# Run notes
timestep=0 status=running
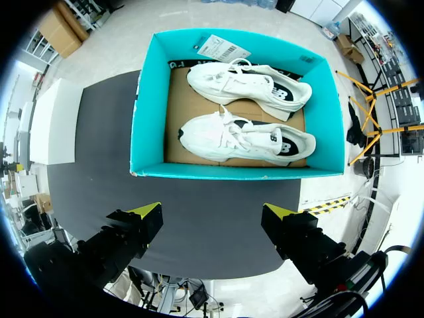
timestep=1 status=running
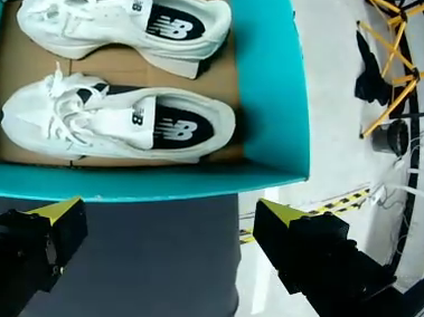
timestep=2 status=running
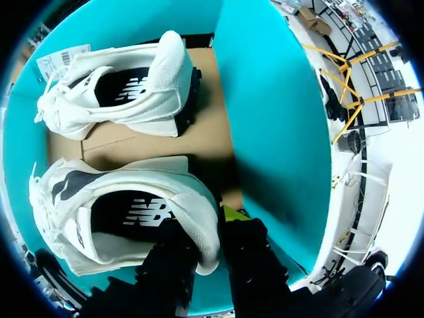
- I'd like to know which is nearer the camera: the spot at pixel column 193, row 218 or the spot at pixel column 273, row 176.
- The closer one is the spot at pixel column 193, row 218.
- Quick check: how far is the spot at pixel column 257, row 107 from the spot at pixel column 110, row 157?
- 0.210 m or so.
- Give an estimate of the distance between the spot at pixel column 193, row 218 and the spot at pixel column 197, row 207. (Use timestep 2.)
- ~0.008 m
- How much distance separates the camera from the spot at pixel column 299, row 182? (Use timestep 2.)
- The spot at pixel column 299, row 182 sits about 0.075 m away.
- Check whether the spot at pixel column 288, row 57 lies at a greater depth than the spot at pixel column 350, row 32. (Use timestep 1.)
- No
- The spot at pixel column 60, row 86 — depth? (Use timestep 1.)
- I'd estimate 0.200 m.
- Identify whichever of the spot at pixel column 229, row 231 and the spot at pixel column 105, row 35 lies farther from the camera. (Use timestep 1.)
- Looks like the spot at pixel column 229, row 231.
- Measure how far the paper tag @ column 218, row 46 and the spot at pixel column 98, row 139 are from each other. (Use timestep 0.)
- roughly 0.443 m
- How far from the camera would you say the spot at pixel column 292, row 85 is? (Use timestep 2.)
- 0.064 m.
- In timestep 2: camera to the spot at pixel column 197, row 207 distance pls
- Maybe 0.081 m.
